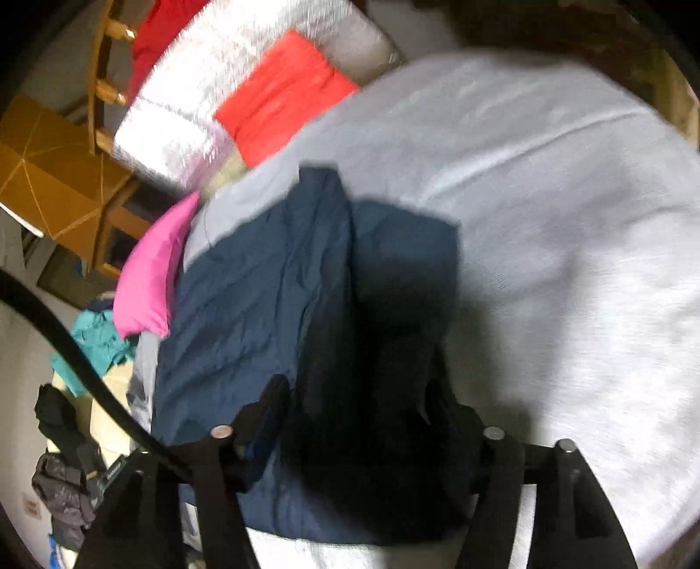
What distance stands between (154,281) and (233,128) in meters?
0.535

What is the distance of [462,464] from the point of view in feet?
0.204

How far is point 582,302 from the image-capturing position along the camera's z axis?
100mm

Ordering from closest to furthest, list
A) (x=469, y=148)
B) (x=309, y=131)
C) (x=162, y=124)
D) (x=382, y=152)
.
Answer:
(x=469, y=148)
(x=382, y=152)
(x=309, y=131)
(x=162, y=124)

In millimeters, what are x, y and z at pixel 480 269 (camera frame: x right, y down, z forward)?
(77, -23, 152)

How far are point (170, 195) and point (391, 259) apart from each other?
1167 millimetres

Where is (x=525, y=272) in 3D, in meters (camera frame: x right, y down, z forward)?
(0.098, -0.020, 0.132)

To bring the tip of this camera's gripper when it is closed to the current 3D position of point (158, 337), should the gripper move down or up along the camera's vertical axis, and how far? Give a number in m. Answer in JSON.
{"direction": "down", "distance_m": 0.051}

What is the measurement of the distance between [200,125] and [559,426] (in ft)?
3.688

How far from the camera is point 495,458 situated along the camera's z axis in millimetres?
60

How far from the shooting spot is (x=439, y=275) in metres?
0.156

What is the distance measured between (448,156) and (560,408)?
0.718 ft

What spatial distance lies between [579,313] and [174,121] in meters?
1.138

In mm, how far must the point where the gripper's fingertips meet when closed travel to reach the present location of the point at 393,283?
61

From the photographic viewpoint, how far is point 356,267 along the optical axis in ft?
0.548

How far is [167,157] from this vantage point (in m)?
0.735

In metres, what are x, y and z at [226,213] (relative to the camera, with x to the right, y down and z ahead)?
(-0.309, -0.226, 0.569)

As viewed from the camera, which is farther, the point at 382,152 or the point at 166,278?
the point at 166,278

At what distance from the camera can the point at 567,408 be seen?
88 millimetres

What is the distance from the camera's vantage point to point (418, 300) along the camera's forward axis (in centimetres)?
15.0

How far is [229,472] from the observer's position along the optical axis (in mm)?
61

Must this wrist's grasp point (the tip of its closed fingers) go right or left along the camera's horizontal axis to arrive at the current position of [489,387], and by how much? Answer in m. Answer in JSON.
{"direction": "right", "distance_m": 0.067}

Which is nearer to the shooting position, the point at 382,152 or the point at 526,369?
the point at 526,369

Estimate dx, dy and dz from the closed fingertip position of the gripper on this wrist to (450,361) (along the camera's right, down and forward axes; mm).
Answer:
(52, -7, 11)

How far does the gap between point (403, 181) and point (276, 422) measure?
8.98 inches

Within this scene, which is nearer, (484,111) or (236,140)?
(484,111)

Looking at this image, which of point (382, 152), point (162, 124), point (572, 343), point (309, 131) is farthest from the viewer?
point (162, 124)
